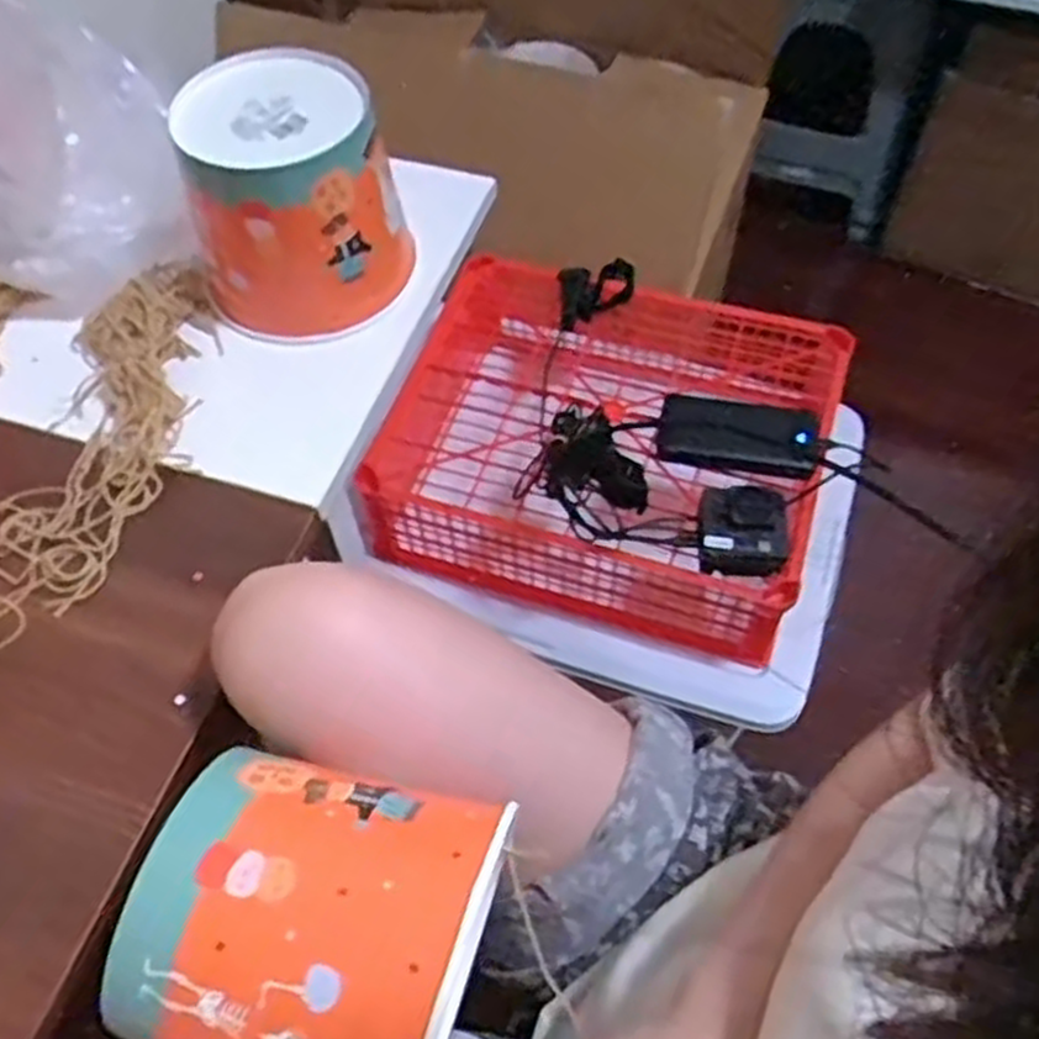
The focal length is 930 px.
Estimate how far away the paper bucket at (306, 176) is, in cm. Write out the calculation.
Edge pixels: (256, 49), (333, 334)
Physical size ≈ 20.8 cm
Size in the image = sqrt((333 - 256)^2 + (334 - 49)^2) = 295 px
Distance from the camera = focal length * physical size / size in the image = 930 * 20.8 / 295 = 65.6 cm
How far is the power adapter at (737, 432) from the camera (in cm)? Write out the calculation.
Edge pixels: (657, 427), (817, 447)
Physical size ≈ 16.8 cm
Size in the image = sqrt((817 - 657)^2 + (447 - 427)^2) = 161 px
Distance from the camera = focal length * physical size / size in the image = 930 * 16.8 / 161 = 97.0 cm
